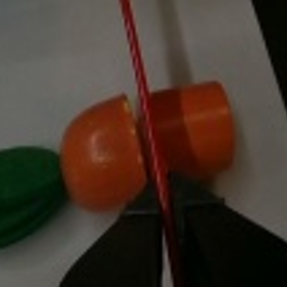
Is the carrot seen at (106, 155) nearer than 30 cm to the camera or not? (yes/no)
Yes
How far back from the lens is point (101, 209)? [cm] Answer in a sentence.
It's roughly 20 cm from the lens.
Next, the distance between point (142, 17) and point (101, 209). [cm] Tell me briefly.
Around 10 cm, point to point.
